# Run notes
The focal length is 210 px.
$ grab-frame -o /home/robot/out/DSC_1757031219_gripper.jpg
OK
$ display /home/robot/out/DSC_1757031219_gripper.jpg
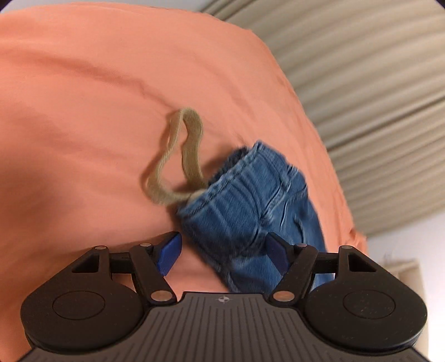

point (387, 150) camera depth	1164 mm
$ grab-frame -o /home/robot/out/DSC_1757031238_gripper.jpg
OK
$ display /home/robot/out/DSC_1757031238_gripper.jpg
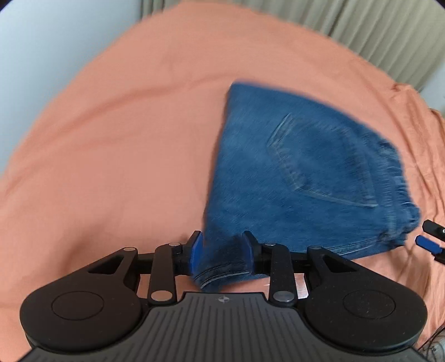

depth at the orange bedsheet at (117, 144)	186 mm
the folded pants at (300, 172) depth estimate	202 mm
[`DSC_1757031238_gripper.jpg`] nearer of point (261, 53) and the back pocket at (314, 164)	the back pocket at (314, 164)
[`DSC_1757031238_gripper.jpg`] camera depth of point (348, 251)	180 mm
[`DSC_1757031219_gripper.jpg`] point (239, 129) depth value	272 mm
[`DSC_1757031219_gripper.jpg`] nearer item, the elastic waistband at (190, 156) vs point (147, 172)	point (147, 172)
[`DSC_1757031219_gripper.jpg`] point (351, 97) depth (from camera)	1059 mm
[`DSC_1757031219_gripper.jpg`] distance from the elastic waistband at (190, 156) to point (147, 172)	45 mm
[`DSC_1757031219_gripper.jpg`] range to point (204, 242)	148 mm
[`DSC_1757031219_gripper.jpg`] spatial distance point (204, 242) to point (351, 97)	1365 mm
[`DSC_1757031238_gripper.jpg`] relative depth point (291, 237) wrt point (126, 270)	99 mm
